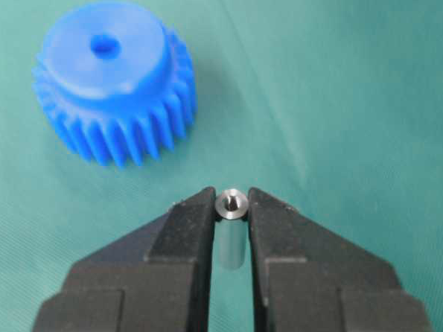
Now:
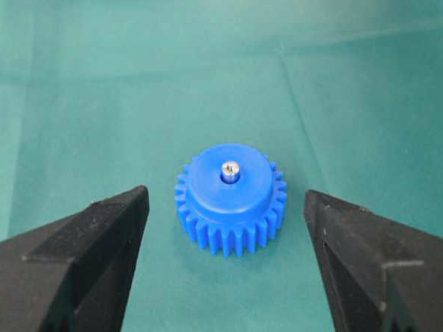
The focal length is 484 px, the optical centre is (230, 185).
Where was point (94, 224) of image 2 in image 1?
on the gripper
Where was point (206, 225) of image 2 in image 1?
[78, 120]
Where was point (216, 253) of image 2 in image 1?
[106, 163]
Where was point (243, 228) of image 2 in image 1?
[133, 121]
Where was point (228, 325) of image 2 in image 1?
hidden
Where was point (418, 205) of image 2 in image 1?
[371, 78]
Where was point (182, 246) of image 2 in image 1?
[58, 159]
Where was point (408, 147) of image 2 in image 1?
[355, 10]
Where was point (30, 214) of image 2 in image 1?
out of view
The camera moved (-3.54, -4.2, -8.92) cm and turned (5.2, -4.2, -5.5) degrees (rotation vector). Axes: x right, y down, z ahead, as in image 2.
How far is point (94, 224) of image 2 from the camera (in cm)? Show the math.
Match in image 1: it moves with the camera, so can't triangulate
Estimated depth ≈ 11.4 cm
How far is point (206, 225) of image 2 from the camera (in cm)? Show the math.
Match in image 1: (78, 120)
Lens distortion: small
Corrected for the turn = (78, 120) rotated by (-5.2, 4.2, 5.5) degrees = (122, 153)
Shift in x = 122 − 206 = -84 px
Pixels from centre = 122 − 230 = -108 px
Depth = (focal length × move right − pixels from centre × move ahead) ÷ shift = (484 × (-3.54) − (-108) × (-8.92)) ÷ (-84) = (-1713.36 − 963.36) ÷ (-84) = -2676.72 ÷ (-84) = 31.9 cm
